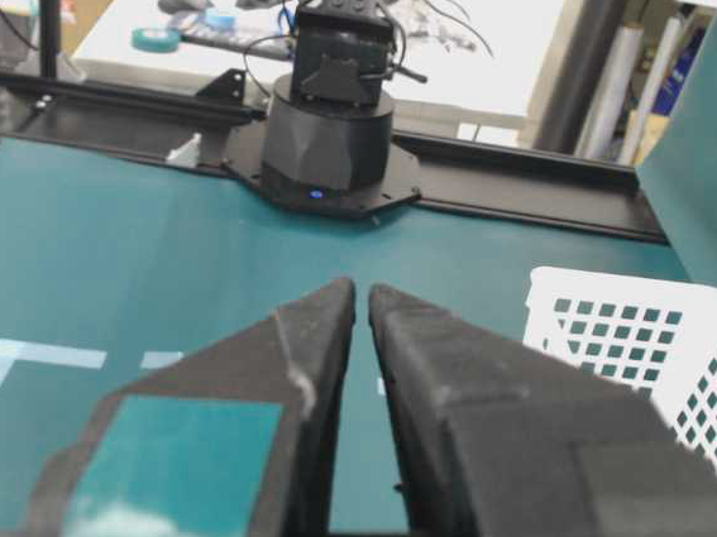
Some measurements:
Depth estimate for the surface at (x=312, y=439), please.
Somewhere near 10.4 cm.

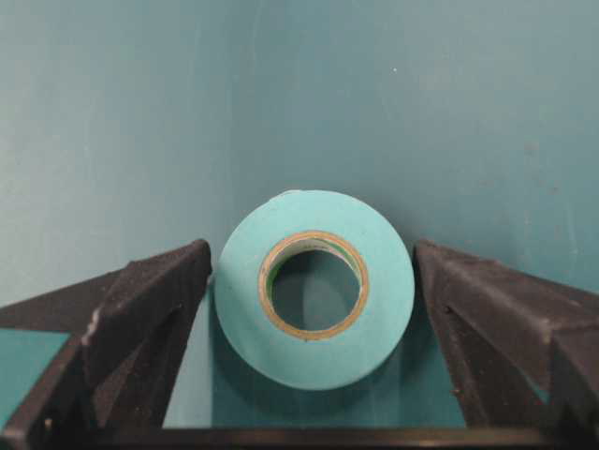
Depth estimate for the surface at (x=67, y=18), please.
Somewhere near 21.2 cm.

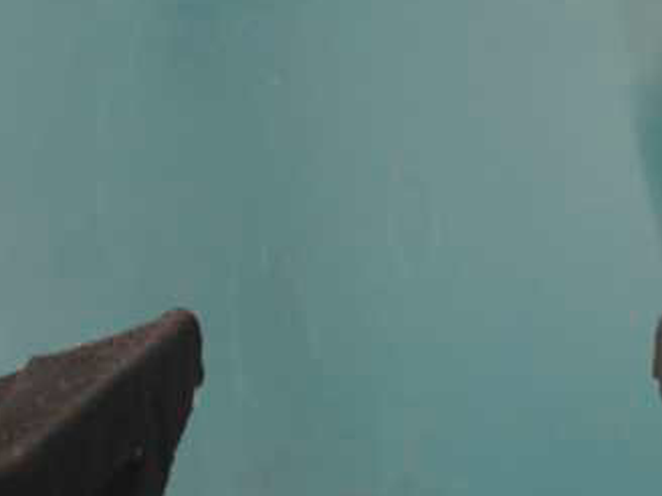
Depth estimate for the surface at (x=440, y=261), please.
Somewhere near 37.6 cm.

